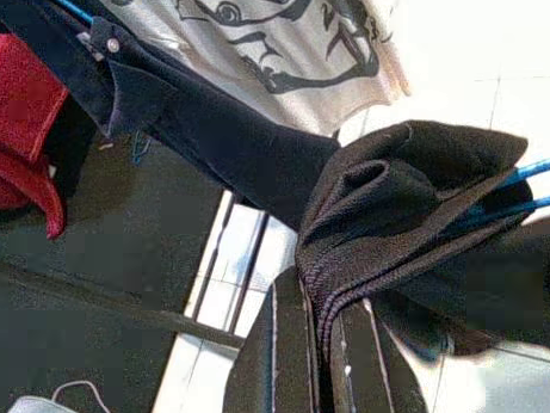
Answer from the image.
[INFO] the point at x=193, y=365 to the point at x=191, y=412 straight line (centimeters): 10.3
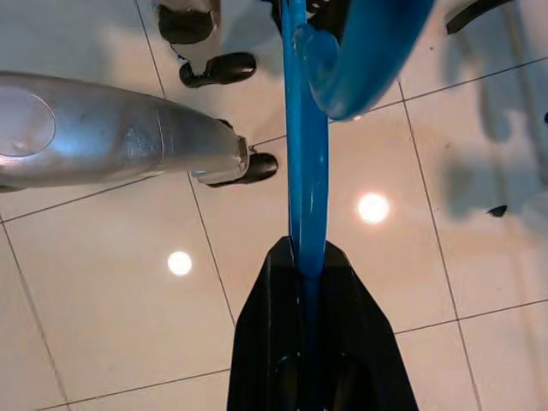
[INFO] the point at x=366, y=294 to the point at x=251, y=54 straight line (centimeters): 78.5
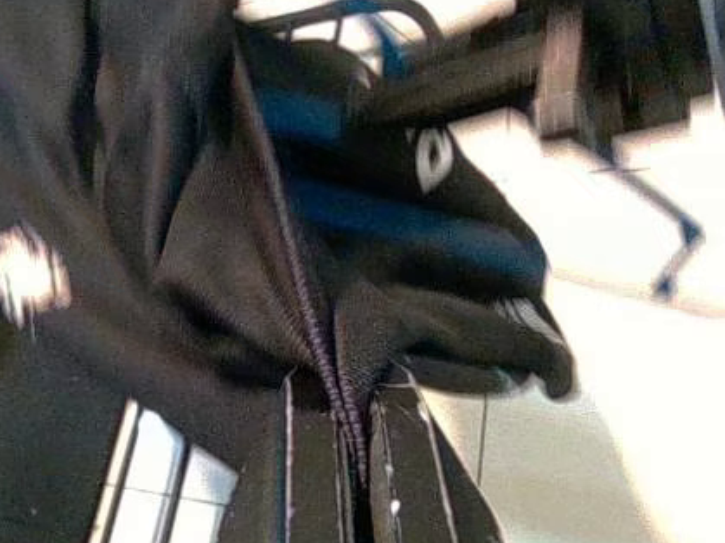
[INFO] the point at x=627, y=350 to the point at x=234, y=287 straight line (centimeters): 88.7
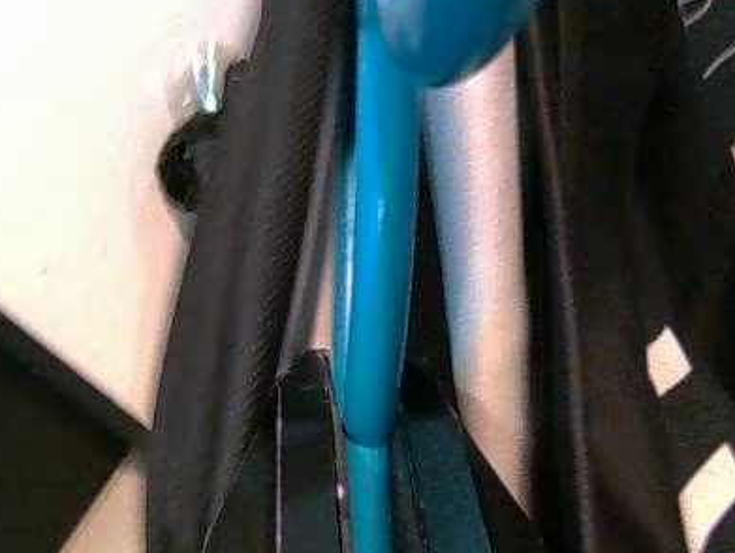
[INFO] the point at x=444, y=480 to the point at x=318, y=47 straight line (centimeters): 5.6
